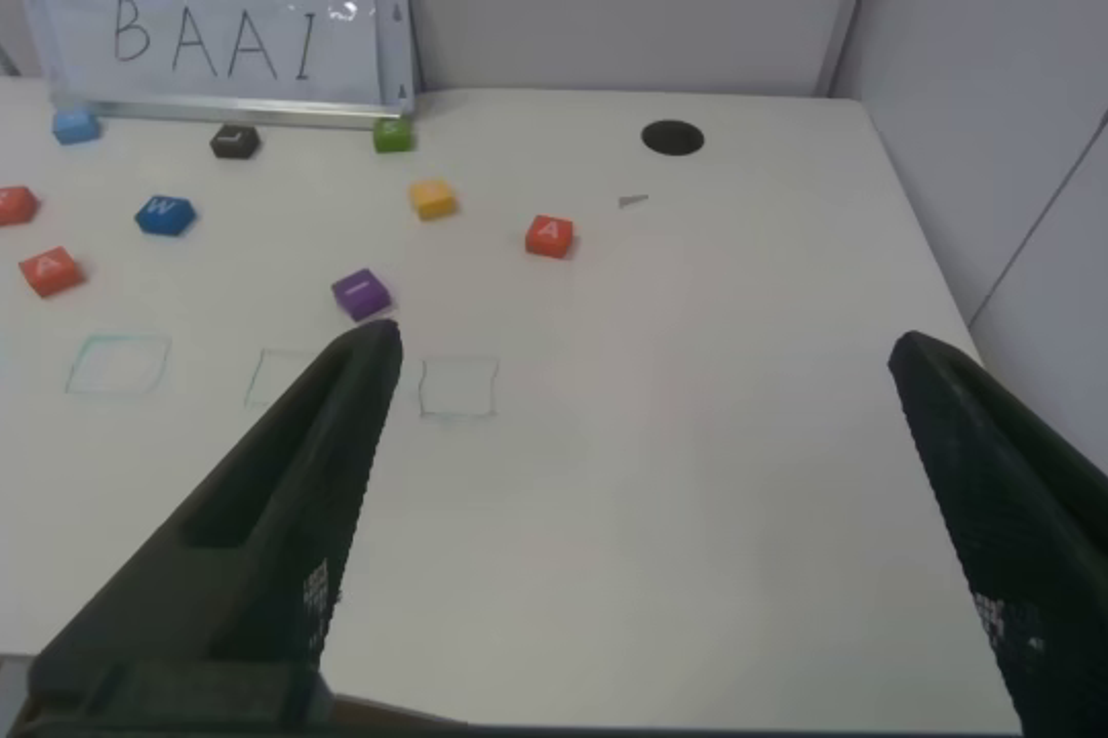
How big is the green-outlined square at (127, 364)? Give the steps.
Actual size ≈ 6.1 cm
Edges: (72, 364), (165, 364)
Apparent size = 165 - 72 = 93 px
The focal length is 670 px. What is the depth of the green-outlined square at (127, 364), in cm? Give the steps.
Distance = focal length · actual size / apparent size = 670 · 6.1 / 93 = 43.9 cm
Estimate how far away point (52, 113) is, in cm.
62.4
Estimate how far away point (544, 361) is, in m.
0.455
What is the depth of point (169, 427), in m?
0.413
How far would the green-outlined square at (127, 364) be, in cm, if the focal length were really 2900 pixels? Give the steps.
Distance = focal length · actual size / apparent size = 2900 · 6.1 / 93 = 190.2 cm
